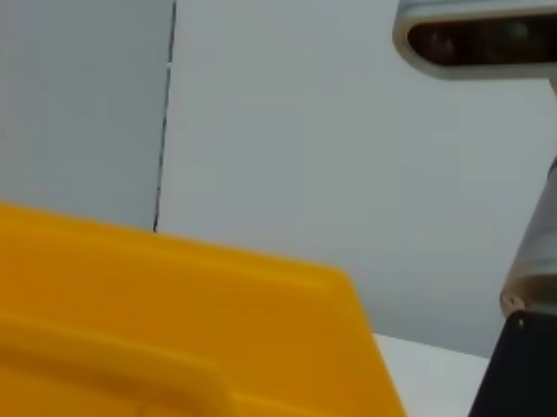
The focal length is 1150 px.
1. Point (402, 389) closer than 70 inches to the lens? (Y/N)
Y
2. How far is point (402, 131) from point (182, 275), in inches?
15.2
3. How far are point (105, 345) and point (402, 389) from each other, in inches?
15.0
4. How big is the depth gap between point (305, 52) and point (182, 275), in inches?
13.9
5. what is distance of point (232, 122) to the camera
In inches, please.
34.6
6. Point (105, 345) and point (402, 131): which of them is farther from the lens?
point (402, 131)
